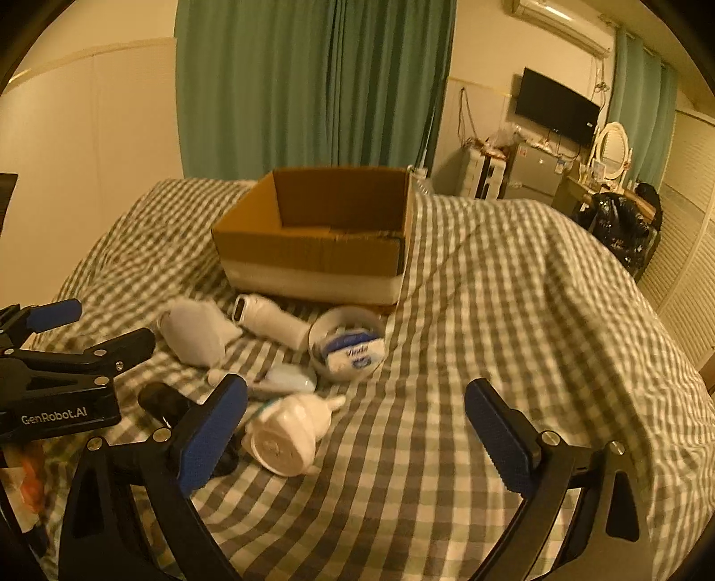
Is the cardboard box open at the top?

Yes, it's open.

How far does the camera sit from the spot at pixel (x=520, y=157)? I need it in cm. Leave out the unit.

139.8

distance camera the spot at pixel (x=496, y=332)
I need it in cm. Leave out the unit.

25.6

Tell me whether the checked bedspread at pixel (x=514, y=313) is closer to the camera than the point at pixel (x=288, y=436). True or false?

false

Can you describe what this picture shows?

A robotic gripper is held over a bed with a checked cover, where an open cardboard box and several mostly white items sit in front of green curtains.

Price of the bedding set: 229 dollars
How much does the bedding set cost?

The bedding set costs 229 dollars.

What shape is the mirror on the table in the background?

The mirror is oval.

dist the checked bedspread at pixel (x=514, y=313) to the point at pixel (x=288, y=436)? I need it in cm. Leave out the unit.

25.0

